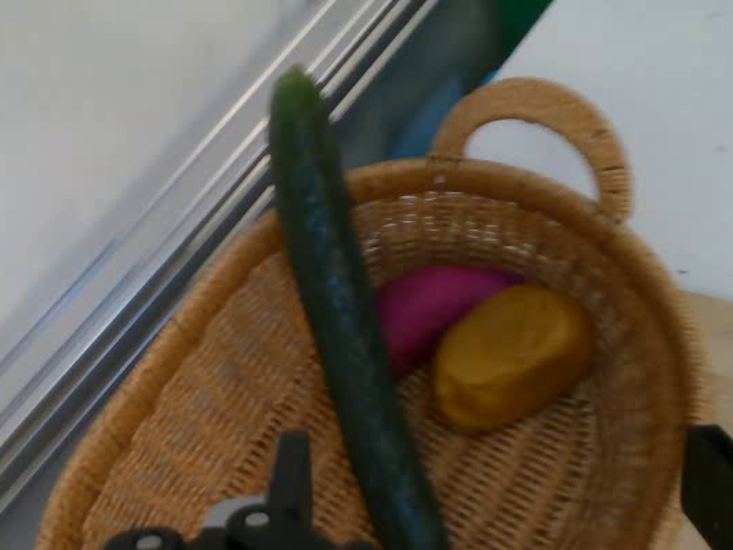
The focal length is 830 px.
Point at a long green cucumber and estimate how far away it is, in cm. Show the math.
Pixel: (344, 353)
Edge pixels: (316, 347), (380, 329)
Size in pixels = sqrt((380 - 316)**2 + (347 - 329)**2) = 66 px
True size ~ 3.4 cm
Depth = focal length * true size / size in pixels = 830 * 3.4 / 66 = 42.8 cm
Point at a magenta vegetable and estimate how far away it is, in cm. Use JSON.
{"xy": [428, 310], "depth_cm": 45.0}
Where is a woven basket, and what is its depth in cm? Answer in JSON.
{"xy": [667, 342], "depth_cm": 40.2}
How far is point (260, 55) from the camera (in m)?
0.679
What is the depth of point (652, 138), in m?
0.542
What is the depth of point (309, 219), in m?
0.423
